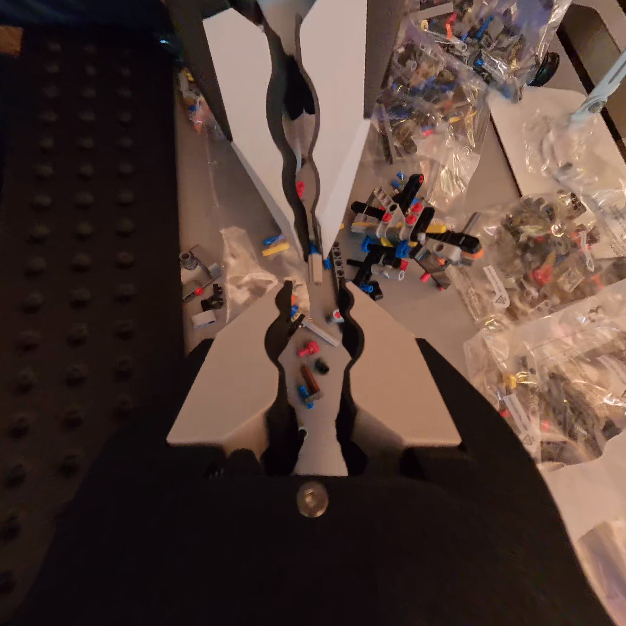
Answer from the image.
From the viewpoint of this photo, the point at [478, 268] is 23.8 centimeters away.
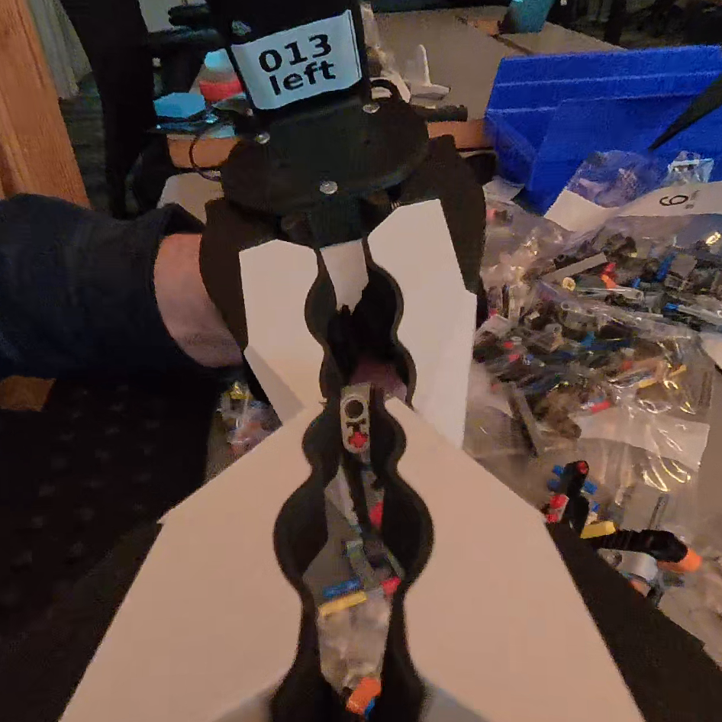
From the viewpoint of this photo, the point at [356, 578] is 26.7 centimeters away.
